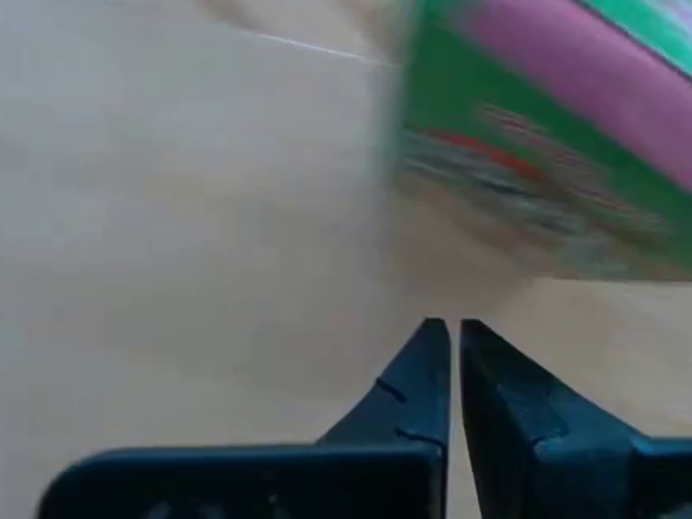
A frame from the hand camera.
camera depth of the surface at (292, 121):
18.7 cm
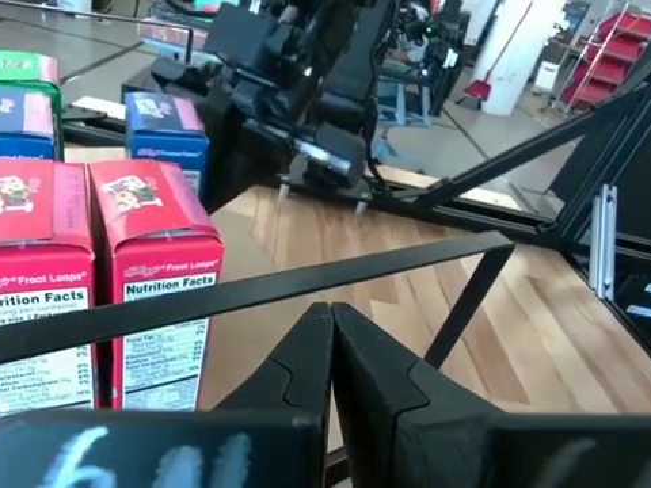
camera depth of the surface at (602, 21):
508.7 cm
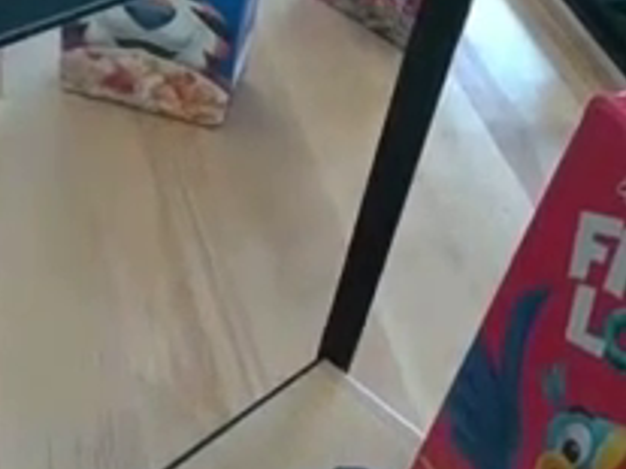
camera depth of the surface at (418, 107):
22.0 cm
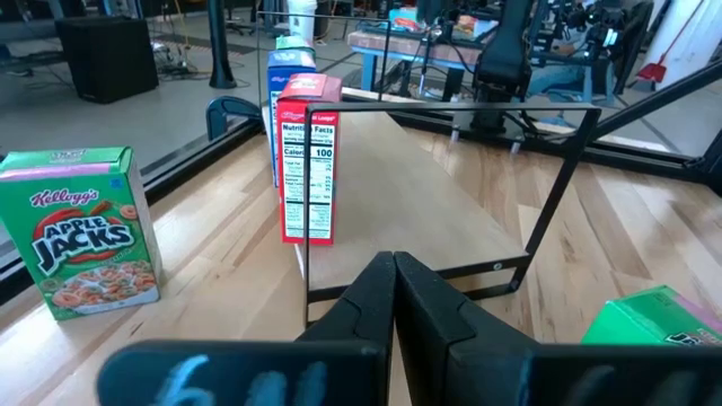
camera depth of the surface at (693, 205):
53.1 cm
